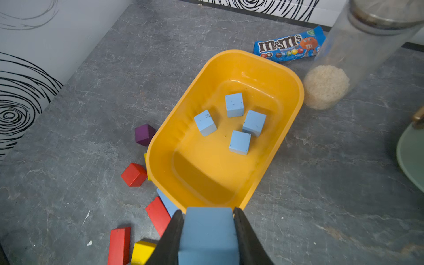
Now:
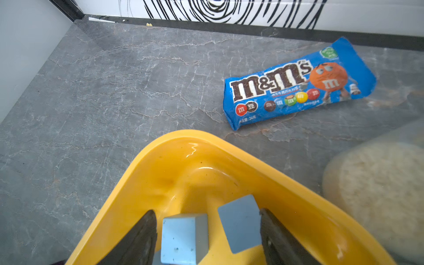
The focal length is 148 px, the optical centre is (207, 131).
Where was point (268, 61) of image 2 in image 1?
[280, 35]
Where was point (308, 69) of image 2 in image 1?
[299, 39]
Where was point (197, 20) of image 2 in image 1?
[235, 6]
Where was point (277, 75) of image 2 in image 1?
[284, 41]
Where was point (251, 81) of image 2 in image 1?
[270, 43]
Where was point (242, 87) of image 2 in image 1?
[265, 45]
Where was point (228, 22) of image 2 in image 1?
[256, 11]
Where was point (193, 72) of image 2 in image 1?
[234, 37]
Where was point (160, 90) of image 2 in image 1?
[213, 45]
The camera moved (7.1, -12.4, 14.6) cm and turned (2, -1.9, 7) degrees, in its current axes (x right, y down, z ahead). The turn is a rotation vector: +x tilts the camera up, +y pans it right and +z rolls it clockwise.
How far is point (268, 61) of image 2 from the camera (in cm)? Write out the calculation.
Match in image 1: (280, 35)
Lens distortion: small, but non-square pixels can throw off triangulation
Depth ≈ 18.0 cm
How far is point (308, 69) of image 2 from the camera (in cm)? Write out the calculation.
Match in image 1: (299, 39)
Lens distortion: small, but non-square pixels can throw off triangulation
Depth ≈ 15.0 cm
